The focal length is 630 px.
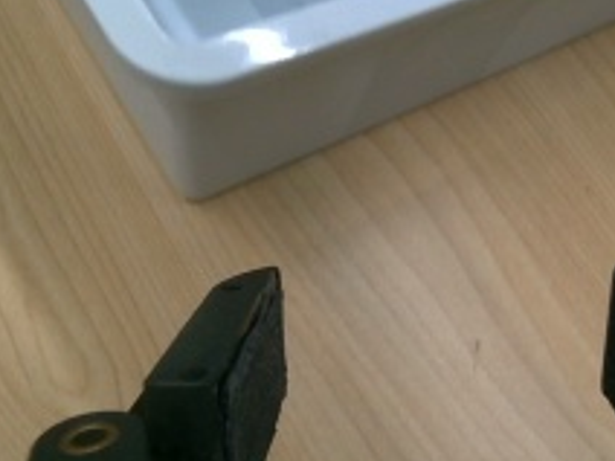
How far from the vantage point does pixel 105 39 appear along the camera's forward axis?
0.12 metres

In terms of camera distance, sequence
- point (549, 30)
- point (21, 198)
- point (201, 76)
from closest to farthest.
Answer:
point (201, 76), point (21, 198), point (549, 30)

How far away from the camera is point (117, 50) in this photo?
12.2 centimetres

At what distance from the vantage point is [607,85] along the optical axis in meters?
0.25

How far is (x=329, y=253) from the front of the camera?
0.20 metres

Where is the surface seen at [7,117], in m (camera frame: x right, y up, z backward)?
(-0.087, 0.033, -0.200)

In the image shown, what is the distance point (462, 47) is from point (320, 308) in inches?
3.62

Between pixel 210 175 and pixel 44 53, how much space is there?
0.07m

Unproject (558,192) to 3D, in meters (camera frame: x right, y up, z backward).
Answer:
(0.092, 0.014, -0.223)

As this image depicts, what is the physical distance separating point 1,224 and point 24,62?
2.10 inches

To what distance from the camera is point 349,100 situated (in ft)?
0.61

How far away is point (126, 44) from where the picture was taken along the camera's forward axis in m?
0.12

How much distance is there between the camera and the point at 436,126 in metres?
0.23

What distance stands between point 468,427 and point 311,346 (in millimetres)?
54

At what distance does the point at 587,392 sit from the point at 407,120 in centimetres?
11.2

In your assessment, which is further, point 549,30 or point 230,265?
point 549,30

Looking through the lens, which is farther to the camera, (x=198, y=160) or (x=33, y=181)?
(x=33, y=181)

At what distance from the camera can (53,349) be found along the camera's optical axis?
0.584 ft

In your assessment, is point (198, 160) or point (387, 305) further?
point (387, 305)

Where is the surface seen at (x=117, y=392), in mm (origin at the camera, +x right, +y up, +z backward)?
(-50, -44, -176)

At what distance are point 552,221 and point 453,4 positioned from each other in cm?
10.6

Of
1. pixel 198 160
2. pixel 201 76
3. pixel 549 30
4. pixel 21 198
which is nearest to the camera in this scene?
pixel 201 76

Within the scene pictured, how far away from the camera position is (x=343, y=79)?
0.562ft
